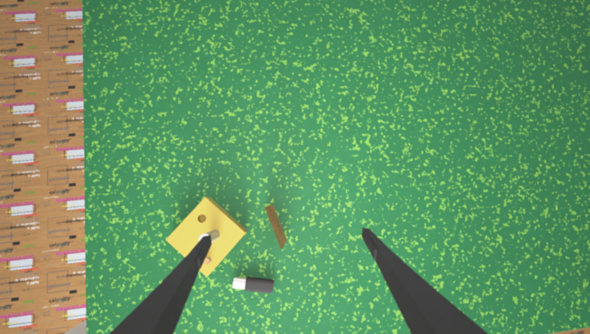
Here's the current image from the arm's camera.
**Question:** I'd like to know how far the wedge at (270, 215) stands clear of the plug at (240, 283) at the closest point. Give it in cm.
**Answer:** 4.5

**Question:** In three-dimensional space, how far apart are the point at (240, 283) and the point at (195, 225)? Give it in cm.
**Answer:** 9.1

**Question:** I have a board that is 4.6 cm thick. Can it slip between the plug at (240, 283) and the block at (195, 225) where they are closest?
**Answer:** no

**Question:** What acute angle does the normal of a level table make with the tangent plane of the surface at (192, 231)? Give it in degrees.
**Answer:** 90

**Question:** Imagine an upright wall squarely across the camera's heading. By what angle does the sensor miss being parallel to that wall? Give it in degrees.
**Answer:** 81

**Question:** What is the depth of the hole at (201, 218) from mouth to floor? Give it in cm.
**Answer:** 0.8

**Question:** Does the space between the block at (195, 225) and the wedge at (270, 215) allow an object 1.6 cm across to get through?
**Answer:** yes

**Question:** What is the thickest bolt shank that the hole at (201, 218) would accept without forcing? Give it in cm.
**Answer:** 1.0

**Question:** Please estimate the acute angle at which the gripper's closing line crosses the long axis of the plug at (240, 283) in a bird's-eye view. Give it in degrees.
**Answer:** 9

